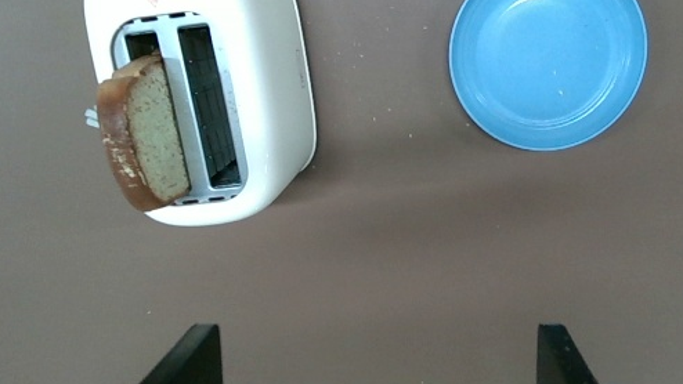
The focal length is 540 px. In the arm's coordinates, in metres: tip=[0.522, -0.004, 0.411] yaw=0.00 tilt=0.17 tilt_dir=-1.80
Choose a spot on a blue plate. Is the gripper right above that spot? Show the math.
Blue plate: at (546, 54)
Where the gripper would land: (420, 92)
Gap right in the image: about 0.132 m
Gap up in the image: about 0.039 m
Image right, in the arm's axes = (cos(yaw), sin(yaw)) = (cos(0.00), sin(0.00)) = (1.000, 0.000)
Image up, in the arm's axes = (-sin(yaw), cos(yaw)) = (0.000, 1.000)
Move = gap right * image right + gap up * image up = 0.132 * (1.000, 0.000) + 0.039 * (0.000, 1.000) = (0.132, 0.039) m
Goal = tip + move = (0.522, -0.004) + (0.132, 0.039) = (0.654, 0.035) m
Length of the move = sqrt(0.132^2 + 0.039^2) = 0.138 m
Lined up (within 0.02 m)? 0.138 >= 0.02, so no
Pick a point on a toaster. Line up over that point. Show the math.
Toaster: at (214, 8)
Where the gripper would land: (420, 92)
Gap right in the image: about -0.148 m
Gap up in the image: about 0.094 m
Image right, in the arm's axes = (cos(yaw), sin(yaw)) = (cos(0.00), sin(0.00)) = (1.000, 0.000)
Image up, in the arm's axes = (-sin(yaw), cos(yaw)) = (0.000, 1.000)
Move = gap right * image right + gap up * image up = -0.148 * (1.000, 0.000) + 0.094 * (0.000, 1.000) = (-0.148, 0.094) m
Goal = tip + move = (0.522, -0.004) + (-0.148, 0.094) = (0.374, 0.090) m
Length of the move = sqrt((-0.148)^2 + 0.094^2) = 0.175 m
Already lined up (within 0.02 m)? 0.175 >= 0.02, so no
